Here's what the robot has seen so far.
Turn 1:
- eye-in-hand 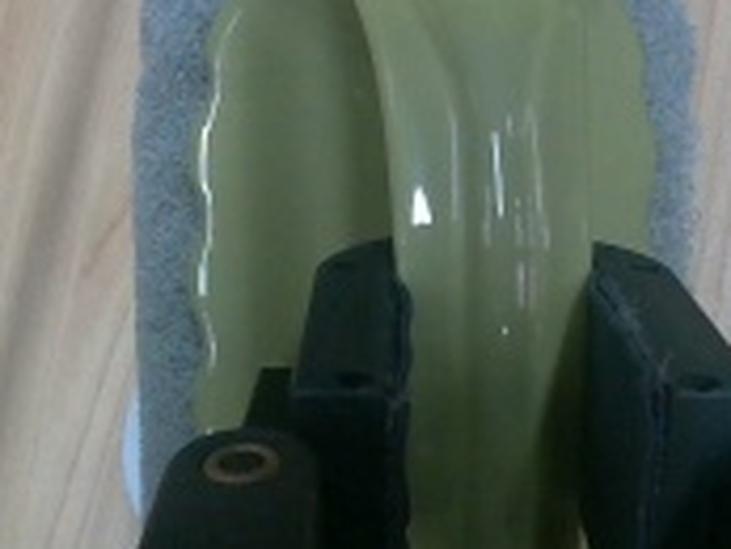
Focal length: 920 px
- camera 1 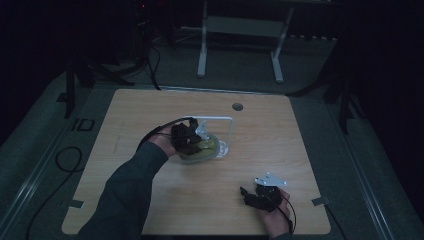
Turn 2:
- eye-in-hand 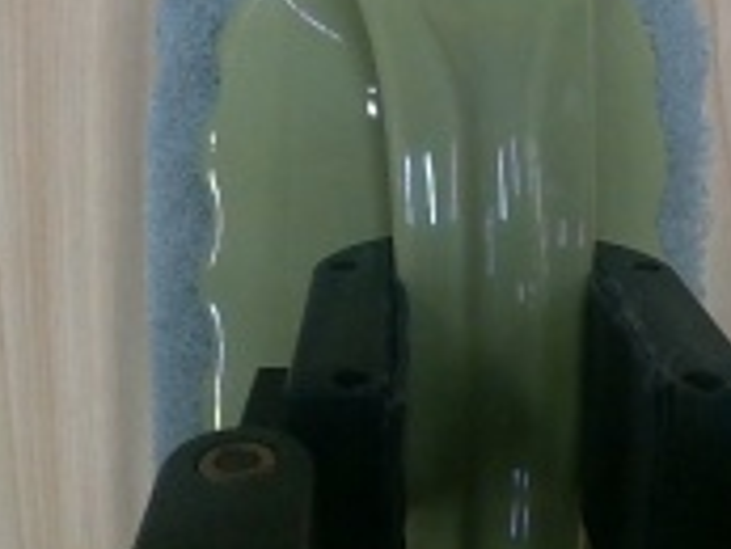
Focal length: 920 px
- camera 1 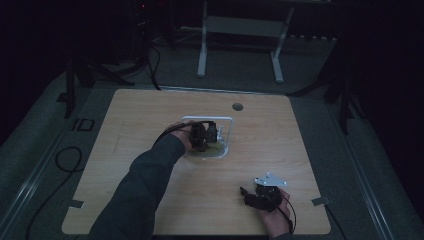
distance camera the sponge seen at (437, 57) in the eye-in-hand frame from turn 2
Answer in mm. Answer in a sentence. It's about 97 millimetres away.
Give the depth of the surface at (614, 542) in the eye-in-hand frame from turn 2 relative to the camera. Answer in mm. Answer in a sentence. That's 85 millimetres.
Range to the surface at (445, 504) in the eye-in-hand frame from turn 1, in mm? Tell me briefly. About 94 millimetres from the camera.
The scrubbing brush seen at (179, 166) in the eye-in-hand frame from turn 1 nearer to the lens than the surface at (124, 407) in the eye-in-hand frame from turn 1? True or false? true
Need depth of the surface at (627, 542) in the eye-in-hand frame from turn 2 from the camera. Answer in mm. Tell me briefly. Approximately 81 millimetres.
